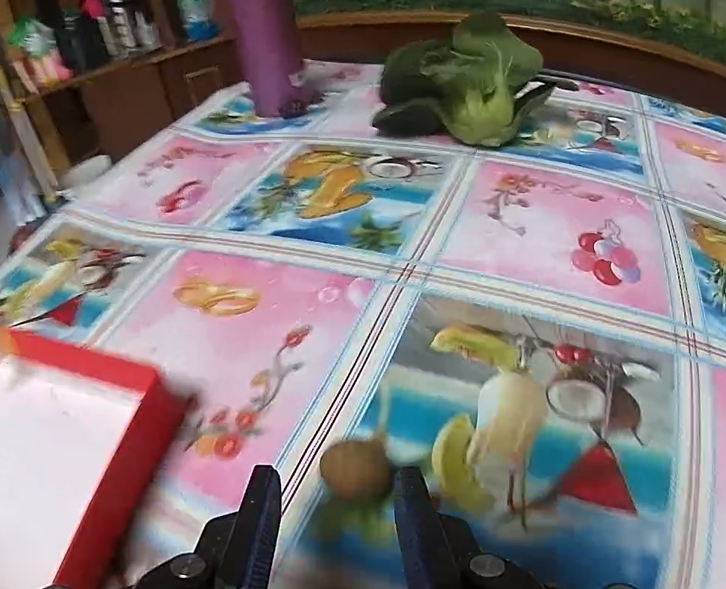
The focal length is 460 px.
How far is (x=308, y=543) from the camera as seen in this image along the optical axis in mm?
133

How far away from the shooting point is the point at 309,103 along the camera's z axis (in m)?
0.444

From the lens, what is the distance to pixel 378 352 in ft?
0.628

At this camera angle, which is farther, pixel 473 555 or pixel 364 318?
pixel 364 318

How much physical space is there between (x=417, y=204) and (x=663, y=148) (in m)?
0.246

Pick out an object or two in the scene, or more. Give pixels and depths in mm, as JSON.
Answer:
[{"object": "leafy green vegetable", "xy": [462, 80], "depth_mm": 292}, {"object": "small brown fruit", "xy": [355, 467], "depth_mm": 135}, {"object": "table", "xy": [529, 243], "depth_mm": 237}]

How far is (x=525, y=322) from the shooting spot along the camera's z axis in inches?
7.70

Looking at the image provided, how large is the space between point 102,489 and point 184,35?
1.528 m

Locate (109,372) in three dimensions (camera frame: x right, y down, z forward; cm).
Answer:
(-10.7, 3.0, 17.1)

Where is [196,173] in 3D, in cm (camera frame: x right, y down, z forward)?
(-13.6, -10.4, 35.6)

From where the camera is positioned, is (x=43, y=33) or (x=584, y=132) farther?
(x=43, y=33)

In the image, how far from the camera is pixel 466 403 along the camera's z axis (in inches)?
6.64

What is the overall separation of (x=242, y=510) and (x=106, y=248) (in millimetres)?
265

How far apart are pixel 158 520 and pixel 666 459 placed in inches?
7.61

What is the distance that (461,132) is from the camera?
325mm

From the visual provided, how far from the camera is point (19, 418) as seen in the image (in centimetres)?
17.2

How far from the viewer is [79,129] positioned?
1.705m

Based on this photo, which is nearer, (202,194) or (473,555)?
(473,555)
